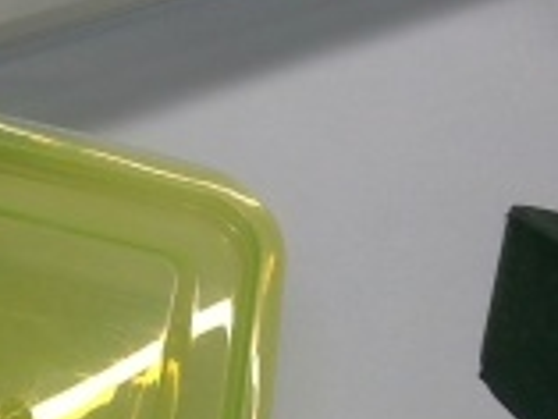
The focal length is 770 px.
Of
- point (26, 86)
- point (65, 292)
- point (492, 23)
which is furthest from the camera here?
point (492, 23)

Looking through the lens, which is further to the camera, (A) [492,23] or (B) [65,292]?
(A) [492,23]

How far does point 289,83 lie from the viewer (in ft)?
0.983

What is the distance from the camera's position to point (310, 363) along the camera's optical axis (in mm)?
236

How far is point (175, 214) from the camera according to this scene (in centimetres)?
20.1

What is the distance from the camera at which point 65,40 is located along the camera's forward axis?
0.915 ft

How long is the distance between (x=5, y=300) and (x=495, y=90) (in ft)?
0.709

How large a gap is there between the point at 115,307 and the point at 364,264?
9.1 cm

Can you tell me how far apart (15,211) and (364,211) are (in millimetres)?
126

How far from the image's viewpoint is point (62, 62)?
10.74 inches

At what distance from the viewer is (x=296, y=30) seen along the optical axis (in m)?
0.317

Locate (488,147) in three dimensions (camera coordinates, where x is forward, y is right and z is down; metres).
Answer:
(0.311, 0.077, -0.023)

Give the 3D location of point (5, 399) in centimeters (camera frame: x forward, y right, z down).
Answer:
(19.6, -7.3, 5.1)

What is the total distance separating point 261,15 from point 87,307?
6.16 inches

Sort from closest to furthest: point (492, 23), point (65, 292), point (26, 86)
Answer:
1. point (65, 292)
2. point (26, 86)
3. point (492, 23)

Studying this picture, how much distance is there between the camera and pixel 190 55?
0.293 meters

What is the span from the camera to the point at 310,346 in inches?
9.42

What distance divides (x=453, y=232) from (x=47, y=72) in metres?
0.153

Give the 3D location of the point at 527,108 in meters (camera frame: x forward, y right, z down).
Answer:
(0.330, 0.096, -0.039)

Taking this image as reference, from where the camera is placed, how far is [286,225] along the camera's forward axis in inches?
10.30

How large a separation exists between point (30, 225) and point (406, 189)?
14.2 centimetres
